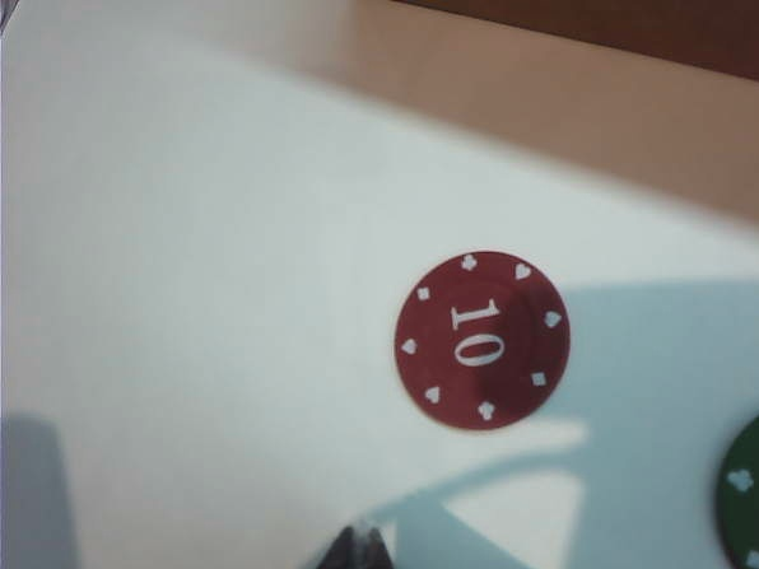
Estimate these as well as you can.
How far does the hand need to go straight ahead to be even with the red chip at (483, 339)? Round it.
roughly 4 centimetres
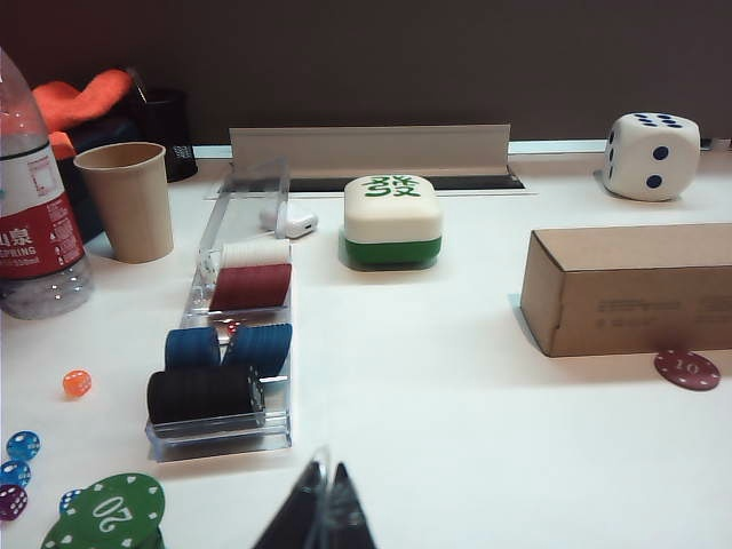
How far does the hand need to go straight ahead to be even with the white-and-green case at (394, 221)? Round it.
roughly 34 centimetres
